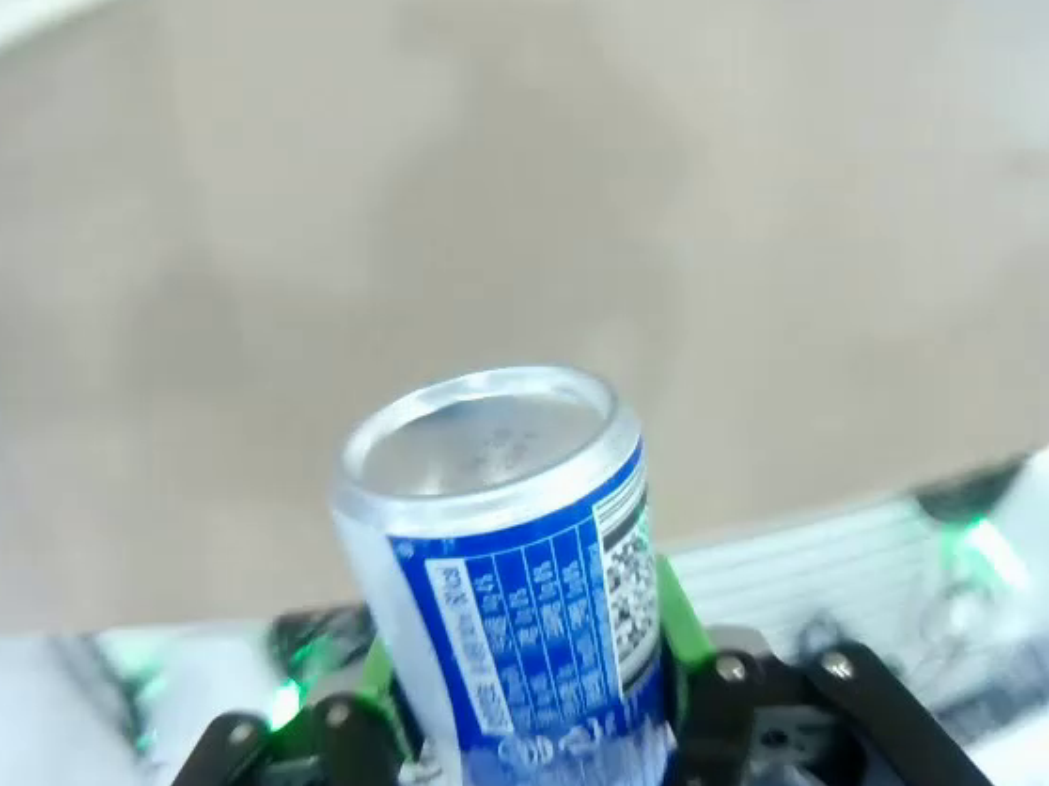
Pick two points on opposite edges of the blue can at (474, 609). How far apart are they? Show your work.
Actual size ≈ 4.6 cm
Edge pixels: (374, 620), (656, 590)
Size in the image = √((656 - 374)² + (620 - 590)²) = 284 px
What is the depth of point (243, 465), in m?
0.338
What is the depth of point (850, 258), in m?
0.316
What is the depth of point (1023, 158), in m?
0.296
